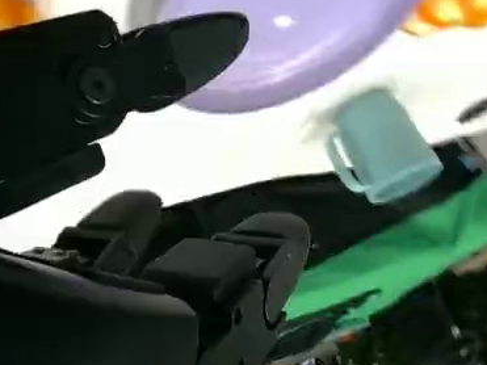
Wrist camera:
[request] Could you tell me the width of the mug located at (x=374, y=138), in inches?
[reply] 3.6
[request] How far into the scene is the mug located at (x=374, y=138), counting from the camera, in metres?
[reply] 0.507
